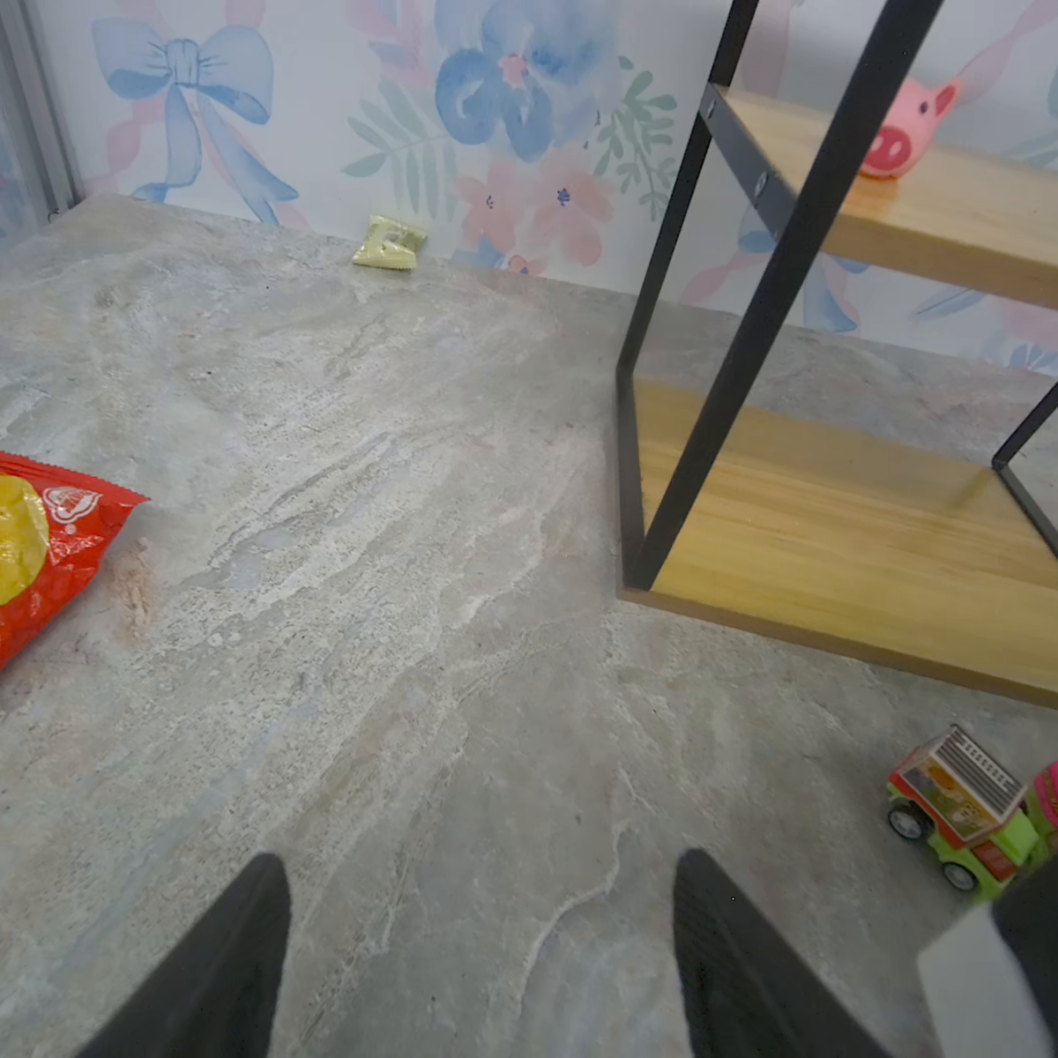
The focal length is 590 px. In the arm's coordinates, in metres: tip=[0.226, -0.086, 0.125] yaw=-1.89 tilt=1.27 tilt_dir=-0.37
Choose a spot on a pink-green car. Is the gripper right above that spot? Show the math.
Pink-green car: at (959, 814)
Where the gripper would land: (409, 1030)
Offset right in the picture ~ 0.198 m
Offset up in the picture ~ 0.059 m
Picture right, in the arm's axes = (cos(yaw), sin(yaw)) = (cos(-1.89), sin(-1.89)) = (-0.314, -0.949)
Picture up, in the arm's axes = (-sin(yaw), cos(yaw)) = (0.949, -0.314)
Move = offset right * picture right + offset up * picture up = 0.198 * (-0.314, -0.949) + 0.059 * (0.949, -0.314) = (-0.006, -0.206) m
New position = tip + move = (0.226, -0.086) + (-0.006, -0.206) = (0.220, -0.292) m
Distance to move = sqrt((-0.006)**2 + (-0.206)**2) = 0.206 m
Lined up (within 0.02 m)? 0.206 >= 0.02, so no
